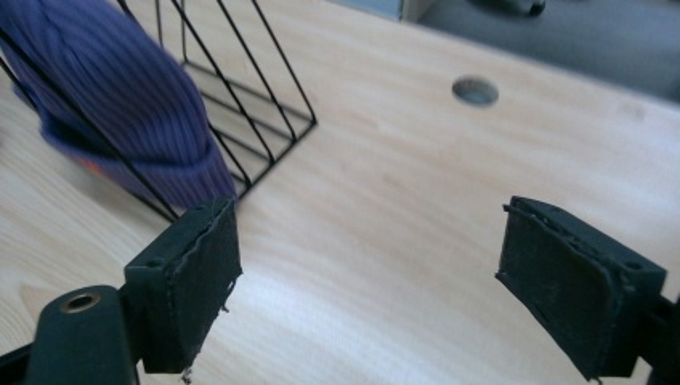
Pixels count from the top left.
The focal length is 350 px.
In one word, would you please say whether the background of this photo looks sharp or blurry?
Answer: Blurry
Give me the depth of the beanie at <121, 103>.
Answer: ~203 mm
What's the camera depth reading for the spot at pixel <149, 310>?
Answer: ~64 mm
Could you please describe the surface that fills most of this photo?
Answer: It is a light, wood-grained surface, like a tabletop.
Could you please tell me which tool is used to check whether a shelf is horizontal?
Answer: A spirit level
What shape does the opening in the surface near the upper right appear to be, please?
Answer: Round, appearing oval
